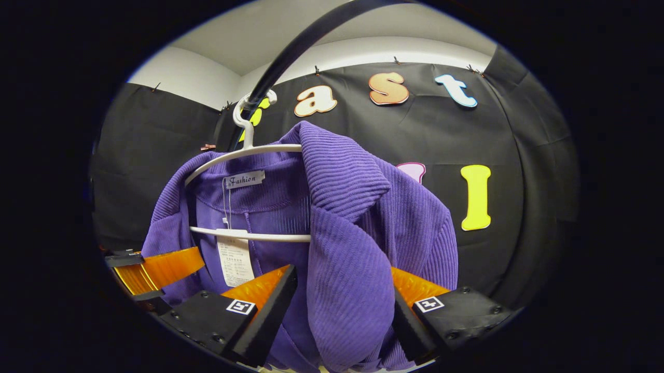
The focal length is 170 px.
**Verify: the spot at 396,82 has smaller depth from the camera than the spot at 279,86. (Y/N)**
Y

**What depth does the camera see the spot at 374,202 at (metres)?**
About 0.111 m

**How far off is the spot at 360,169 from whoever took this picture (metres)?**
About 0.111 m

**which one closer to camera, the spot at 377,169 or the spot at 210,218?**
The spot at 377,169

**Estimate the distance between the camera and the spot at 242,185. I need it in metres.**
About 0.158 m

